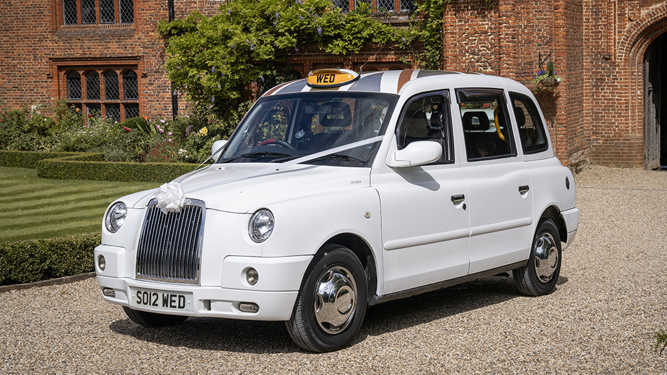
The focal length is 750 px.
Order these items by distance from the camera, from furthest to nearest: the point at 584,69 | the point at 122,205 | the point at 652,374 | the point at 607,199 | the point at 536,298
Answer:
the point at 584,69
the point at 607,199
the point at 536,298
the point at 122,205
the point at 652,374

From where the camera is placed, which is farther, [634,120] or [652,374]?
[634,120]

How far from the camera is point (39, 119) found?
70.9 feet

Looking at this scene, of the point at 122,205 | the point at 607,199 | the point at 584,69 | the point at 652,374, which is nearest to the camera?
the point at 652,374

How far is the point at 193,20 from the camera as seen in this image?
63.4ft

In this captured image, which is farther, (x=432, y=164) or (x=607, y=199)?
(x=607, y=199)

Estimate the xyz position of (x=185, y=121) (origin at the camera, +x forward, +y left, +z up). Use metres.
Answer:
(19.25, 3.80, 1.70)

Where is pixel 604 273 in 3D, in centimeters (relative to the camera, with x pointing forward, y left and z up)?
(802, -291, -92)

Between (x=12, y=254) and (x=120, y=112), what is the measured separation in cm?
1468

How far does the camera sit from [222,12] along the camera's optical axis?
18.4 m

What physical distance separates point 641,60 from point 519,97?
12910 mm

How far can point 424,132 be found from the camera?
5926mm

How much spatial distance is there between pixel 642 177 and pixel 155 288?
48.9 feet

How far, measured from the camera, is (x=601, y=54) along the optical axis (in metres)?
18.3

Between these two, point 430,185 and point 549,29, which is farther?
point 549,29

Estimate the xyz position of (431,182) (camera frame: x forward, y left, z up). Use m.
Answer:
(5.83, -0.77, 0.04)

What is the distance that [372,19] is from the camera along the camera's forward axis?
17906mm

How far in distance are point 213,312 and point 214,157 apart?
1.93 meters

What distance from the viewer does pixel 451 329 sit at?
5758 millimetres

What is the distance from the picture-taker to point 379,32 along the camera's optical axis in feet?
58.5

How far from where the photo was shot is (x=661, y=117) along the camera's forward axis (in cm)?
2198

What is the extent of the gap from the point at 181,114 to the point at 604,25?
11.2m

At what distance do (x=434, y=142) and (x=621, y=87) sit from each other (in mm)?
14536
